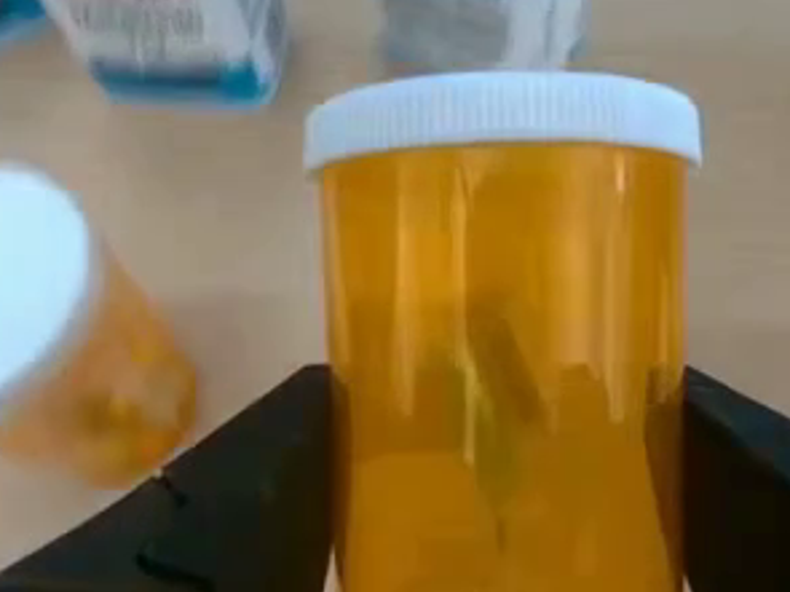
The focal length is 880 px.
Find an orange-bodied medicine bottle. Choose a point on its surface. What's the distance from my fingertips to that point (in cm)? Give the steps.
Where the fingertips would meet: pixel (505, 396), depth ~ 10.9 cm
Orange-bodied medicine bottle: pixel (499, 175), depth ~ 8.6 cm
Ahead = object depth - fingertip depth = 8.6 - 10.9 = -2.3 cm
Right of the fingertips ~ -0.3 cm
Down from the fingertips ~ -2.6 cm
Distance = sqrt(ahead**2 + right**2 + down**2) = sqrt((-2.3)**2 + (-0.3)**2 + (-2.6)**2) = 3.5 cm
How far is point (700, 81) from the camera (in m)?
0.23
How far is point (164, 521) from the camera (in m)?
0.07
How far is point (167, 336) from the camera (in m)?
0.20
